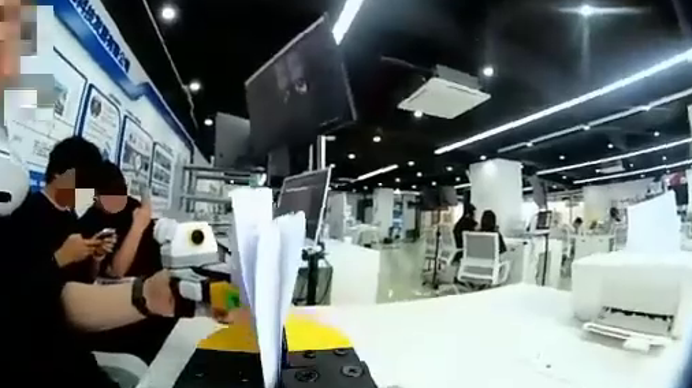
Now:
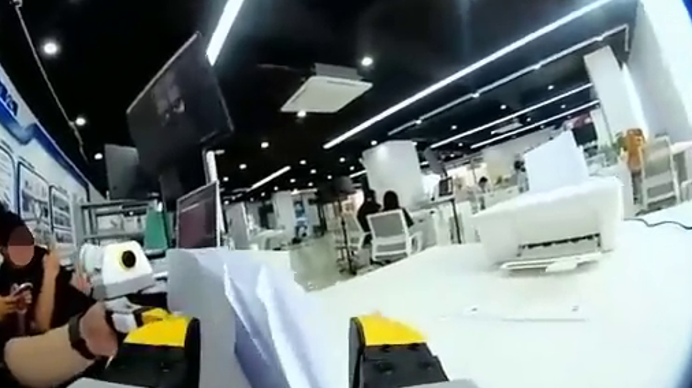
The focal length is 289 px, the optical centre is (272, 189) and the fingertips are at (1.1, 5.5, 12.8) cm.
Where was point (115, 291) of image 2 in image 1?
[181, 262]
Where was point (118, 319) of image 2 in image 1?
[184, 285]
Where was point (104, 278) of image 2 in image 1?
[172, 249]
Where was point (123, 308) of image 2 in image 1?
[190, 277]
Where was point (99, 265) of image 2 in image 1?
[170, 237]
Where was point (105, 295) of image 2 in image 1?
[171, 265]
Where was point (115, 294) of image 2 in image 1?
[180, 265]
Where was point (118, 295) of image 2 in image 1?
[183, 266]
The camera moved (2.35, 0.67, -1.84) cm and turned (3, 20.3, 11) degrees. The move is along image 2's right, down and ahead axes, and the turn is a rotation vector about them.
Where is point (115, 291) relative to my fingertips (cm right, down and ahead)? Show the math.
Match in image 1: (181, 262)
Lens distortion: too large to triangulate
Depth ≈ 27.9 cm
Right of the camera ≈ -17.9 cm
Down from the camera ≈ 11.7 cm
From the fingertips = (right, down, depth) − fingertips = (-17.9, 11.7, 27.9) − (1.1, 5.5, 12.8) = (-19.0, 6.2, 15.1) cm
If I closed now, would that point be between the fingertips? no
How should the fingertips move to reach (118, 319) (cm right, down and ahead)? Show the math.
Match in image 1: (184, 285)
Lens distortion: too large to triangulate
Depth ≈ 24.9 cm
Right of the camera ≈ -16.2 cm
Down from the camera ≈ 13.6 cm
From the fingertips = (right, down, depth) − fingertips = (-16.2, 13.6, 24.9) − (1.1, 5.5, 12.8) = (-17.3, 8.1, 12.1) cm
If I closed now, would that point be between the fingertips? no
